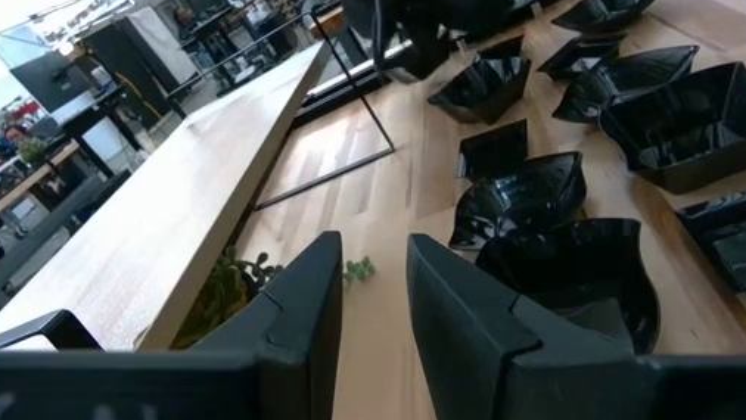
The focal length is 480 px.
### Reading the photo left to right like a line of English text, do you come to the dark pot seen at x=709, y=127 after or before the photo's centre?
after

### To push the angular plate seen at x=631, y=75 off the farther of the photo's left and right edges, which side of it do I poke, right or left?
right

